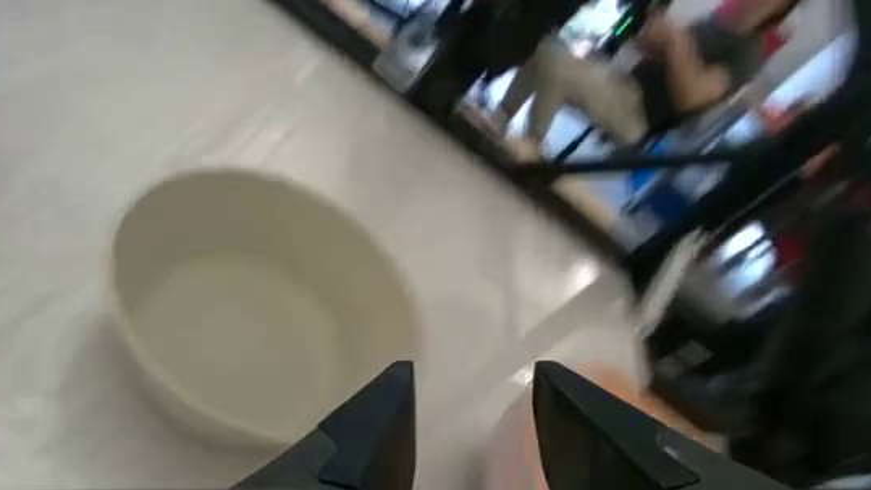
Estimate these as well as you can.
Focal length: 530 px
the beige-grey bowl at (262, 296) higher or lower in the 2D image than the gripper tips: higher
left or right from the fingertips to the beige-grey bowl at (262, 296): left
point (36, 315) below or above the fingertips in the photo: above
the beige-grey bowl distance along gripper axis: 22.5 cm
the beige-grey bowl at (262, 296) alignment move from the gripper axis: left by 11.8 cm, down by 6.2 cm
